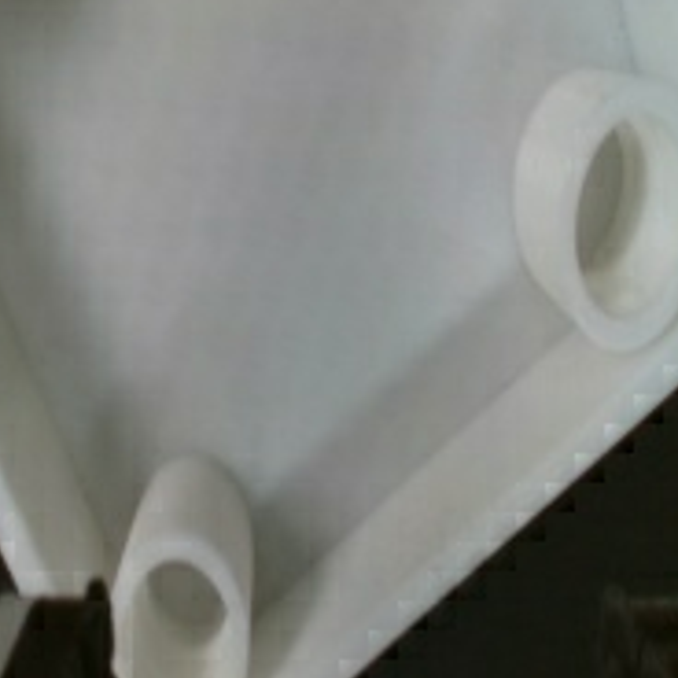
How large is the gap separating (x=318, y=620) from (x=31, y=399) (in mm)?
76

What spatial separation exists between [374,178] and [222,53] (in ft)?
0.13

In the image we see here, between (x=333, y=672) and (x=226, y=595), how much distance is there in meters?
0.03

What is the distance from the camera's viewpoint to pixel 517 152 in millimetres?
145

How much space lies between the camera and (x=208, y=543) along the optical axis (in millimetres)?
128

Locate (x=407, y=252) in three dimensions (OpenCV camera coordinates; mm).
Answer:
(17, -12, 147)

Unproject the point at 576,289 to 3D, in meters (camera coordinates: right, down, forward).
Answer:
(0.050, -0.006, 0.126)

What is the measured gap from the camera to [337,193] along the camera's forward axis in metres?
0.14

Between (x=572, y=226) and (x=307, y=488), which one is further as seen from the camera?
(x=307, y=488)

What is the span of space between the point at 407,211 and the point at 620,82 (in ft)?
0.16

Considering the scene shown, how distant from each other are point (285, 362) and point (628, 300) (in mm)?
80

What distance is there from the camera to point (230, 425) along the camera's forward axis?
150 mm

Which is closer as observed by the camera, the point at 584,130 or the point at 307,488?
the point at 584,130

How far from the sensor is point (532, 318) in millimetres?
152

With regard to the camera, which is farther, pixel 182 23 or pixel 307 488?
pixel 307 488

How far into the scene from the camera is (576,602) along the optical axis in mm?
174

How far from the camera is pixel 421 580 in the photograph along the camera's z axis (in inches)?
5.25

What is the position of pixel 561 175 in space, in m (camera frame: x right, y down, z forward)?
(0.047, -0.019, 0.124)

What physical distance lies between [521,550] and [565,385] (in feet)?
0.13

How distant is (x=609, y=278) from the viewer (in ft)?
0.47

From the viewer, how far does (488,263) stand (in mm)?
149
